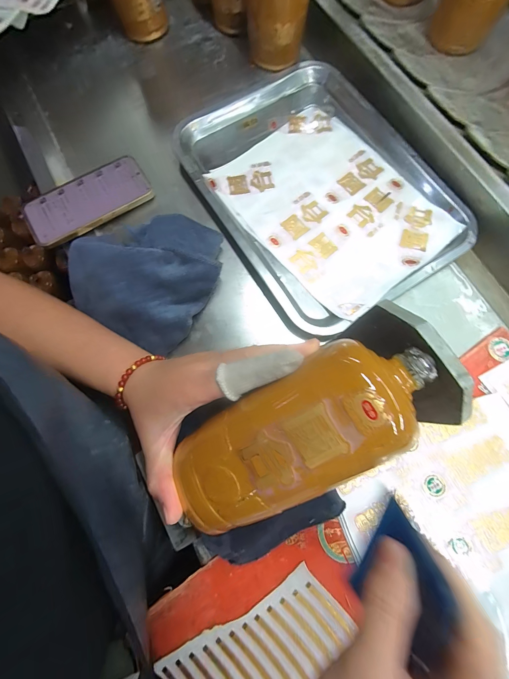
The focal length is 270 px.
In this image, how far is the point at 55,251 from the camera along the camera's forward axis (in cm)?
85.4

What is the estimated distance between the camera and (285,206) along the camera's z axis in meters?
0.353

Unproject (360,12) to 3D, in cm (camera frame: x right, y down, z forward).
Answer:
(15.6, -48.4, 39.7)

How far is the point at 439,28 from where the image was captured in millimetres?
364

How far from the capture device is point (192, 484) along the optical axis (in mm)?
183

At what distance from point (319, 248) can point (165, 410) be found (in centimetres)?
26.2

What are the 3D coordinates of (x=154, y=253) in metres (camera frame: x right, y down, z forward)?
(-0.104, -0.089, 0.279)

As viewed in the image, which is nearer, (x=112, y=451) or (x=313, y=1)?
(x=112, y=451)

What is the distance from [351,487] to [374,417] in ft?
0.547

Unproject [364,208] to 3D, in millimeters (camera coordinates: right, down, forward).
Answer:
(143, -170, 350)

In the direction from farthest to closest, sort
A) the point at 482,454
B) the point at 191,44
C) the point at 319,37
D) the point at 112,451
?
the point at 191,44
the point at 319,37
the point at 482,454
the point at 112,451

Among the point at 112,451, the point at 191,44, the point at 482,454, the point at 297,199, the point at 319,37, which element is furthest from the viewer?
the point at 191,44

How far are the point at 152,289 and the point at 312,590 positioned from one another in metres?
0.329

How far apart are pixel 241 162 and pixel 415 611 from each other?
0.462 m

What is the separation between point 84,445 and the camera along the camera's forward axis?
0.202 m

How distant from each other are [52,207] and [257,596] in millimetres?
493

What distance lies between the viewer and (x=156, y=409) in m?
0.214

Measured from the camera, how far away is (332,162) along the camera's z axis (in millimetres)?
365

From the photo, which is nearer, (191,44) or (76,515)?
(76,515)

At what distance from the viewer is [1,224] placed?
2.936ft

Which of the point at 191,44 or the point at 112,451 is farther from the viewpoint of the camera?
the point at 191,44

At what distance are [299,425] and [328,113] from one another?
0.442 meters

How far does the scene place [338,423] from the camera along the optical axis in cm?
15.1
